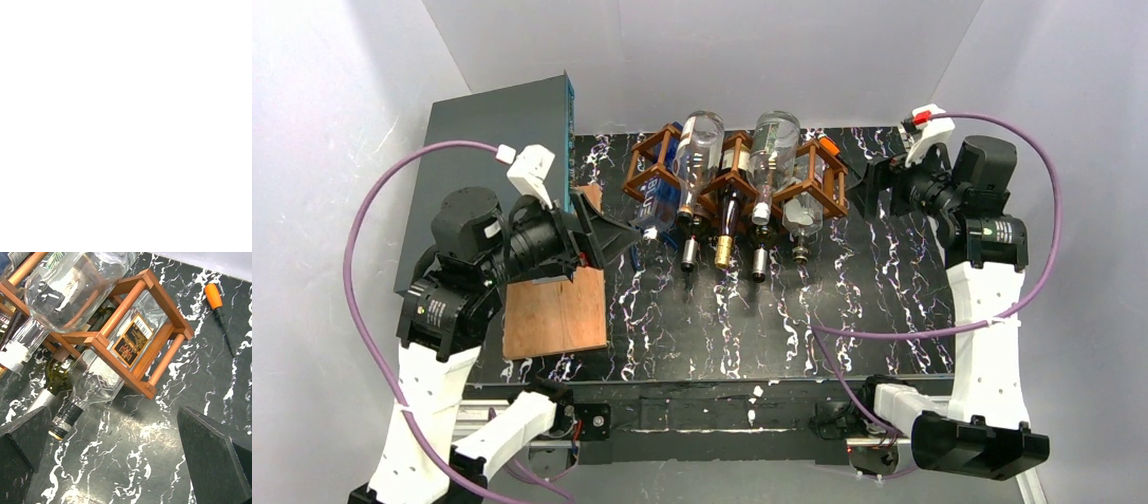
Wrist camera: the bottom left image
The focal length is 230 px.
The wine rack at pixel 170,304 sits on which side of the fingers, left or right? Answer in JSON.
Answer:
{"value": "right"}
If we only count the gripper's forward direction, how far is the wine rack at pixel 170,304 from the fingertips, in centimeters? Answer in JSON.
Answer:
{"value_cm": 20.7}
